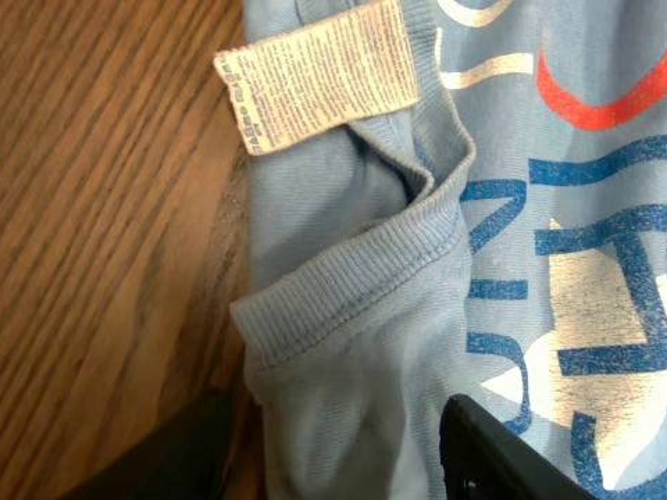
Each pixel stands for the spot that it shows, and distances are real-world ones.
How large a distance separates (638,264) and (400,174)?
68mm

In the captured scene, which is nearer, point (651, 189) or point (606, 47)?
point (651, 189)

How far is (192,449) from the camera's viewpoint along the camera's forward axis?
0.073 metres

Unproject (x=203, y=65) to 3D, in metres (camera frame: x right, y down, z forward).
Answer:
(-0.037, -0.052, 0.128)

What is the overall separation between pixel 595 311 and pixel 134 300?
12.6 cm

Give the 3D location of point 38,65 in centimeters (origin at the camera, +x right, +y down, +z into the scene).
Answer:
(-8.0, -5.0, 12.3)

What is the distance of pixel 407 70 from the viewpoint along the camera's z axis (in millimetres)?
116

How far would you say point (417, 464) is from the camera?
0.109 meters

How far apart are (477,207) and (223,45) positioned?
85 mm

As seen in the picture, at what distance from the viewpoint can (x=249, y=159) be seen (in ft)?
0.383

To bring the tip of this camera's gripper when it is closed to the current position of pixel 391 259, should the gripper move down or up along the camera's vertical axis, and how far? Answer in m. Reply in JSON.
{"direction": "up", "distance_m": 0.032}

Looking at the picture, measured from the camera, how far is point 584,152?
13.6cm

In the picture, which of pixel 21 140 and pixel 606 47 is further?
pixel 606 47

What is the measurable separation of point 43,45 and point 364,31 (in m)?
0.088

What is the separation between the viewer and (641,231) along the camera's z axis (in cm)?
12.0

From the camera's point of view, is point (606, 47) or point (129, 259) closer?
point (129, 259)

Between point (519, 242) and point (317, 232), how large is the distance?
2.20 inches

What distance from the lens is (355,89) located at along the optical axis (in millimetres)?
114

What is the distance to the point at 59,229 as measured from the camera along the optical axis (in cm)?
12.0

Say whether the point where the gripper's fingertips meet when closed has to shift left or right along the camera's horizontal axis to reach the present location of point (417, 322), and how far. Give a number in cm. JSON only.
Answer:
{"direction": "right", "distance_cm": 2.0}

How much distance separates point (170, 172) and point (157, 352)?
0.048 meters

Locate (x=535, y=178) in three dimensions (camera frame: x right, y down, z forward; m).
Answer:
(0.060, -0.021, 0.133)

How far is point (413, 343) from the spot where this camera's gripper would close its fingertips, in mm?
27

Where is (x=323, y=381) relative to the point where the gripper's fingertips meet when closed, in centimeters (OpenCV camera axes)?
(-0.3, -0.3, 1.1)

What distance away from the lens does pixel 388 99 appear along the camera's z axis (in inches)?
4.55
